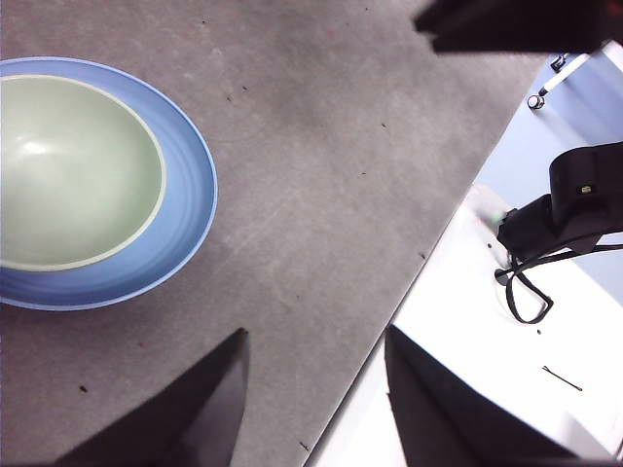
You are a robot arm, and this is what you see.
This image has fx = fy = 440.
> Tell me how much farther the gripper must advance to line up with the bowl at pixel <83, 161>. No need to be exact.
22 centimeters
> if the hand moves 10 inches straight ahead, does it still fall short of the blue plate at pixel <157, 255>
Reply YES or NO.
NO
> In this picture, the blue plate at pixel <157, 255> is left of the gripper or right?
Left
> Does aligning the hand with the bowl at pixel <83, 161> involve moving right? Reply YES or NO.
NO
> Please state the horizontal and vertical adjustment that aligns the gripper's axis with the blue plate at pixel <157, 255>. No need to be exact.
11 centimeters to the left, 5 centimeters down
